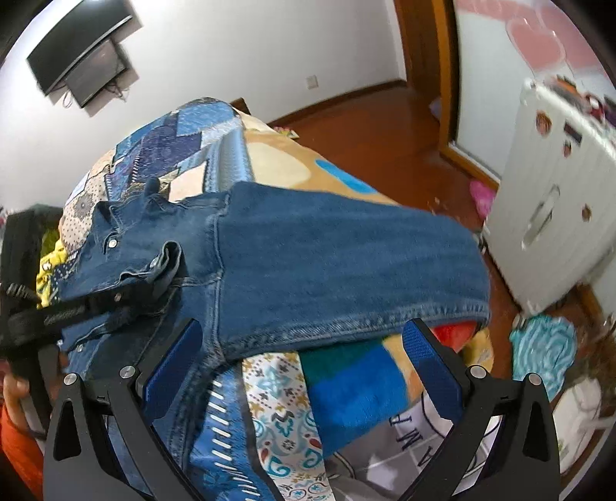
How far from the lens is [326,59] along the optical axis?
128.8 cm

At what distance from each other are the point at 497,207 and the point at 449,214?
0.289 metres

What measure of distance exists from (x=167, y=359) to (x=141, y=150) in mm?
717

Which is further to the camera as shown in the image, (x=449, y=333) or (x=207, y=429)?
(x=449, y=333)

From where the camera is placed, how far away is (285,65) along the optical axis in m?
1.243

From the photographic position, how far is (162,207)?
0.358 m

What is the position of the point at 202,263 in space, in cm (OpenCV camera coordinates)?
(-10.3, 0.9, 23.8)

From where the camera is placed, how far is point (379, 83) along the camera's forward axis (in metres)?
1.559

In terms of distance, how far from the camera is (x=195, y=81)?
1097 millimetres

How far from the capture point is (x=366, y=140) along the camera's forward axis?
1.222m

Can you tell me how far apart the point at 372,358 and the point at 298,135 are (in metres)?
1.566

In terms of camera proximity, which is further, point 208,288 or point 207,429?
point 208,288

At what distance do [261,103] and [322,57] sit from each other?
585 mm

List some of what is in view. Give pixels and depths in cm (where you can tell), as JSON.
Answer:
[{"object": "tan blanket", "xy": [285, 162], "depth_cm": 32.7}, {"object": "jacket", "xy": [327, 262], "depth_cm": 20.1}, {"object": "sleeve cuff", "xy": [162, 257], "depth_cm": 24.3}, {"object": "turquoise mat", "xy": [547, 346]}, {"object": "wooden floor", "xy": [377, 131], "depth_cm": 124.9}, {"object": "blue patchwork quilt", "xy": [184, 142], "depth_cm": 58.5}]

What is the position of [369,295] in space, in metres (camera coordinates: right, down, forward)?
(0.054, 0.030, 0.175)

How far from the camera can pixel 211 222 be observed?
24.8 centimetres

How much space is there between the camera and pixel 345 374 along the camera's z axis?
6.05 inches

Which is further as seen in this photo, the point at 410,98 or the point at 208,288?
the point at 410,98
